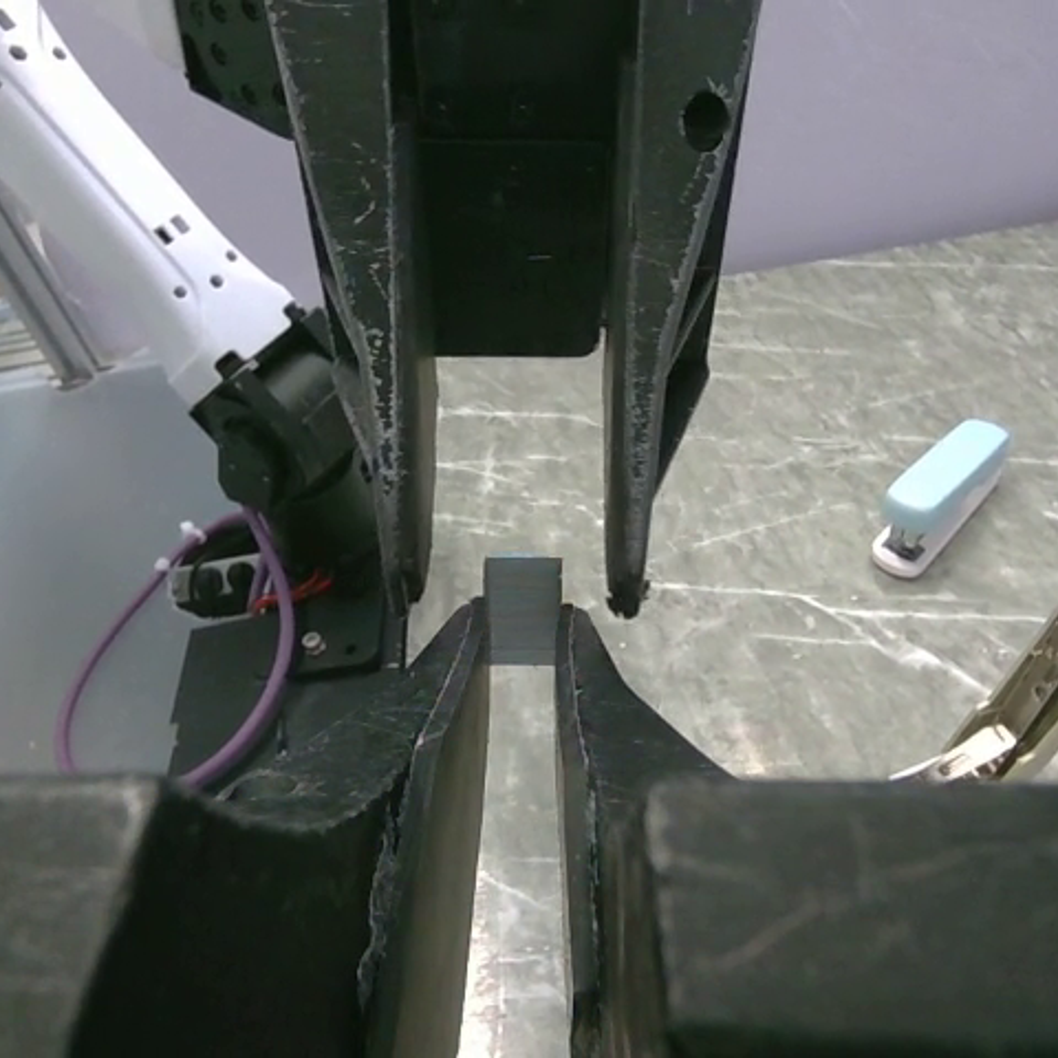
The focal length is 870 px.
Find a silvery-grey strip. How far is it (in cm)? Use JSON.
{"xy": [521, 602], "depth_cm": 14.5}
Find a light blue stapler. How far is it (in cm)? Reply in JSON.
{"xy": [946, 490], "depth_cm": 44.1}
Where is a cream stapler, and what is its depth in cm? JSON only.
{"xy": [1041, 688], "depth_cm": 32.5}
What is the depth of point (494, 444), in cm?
59.9
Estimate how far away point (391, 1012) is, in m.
0.071
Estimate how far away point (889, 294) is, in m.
0.661
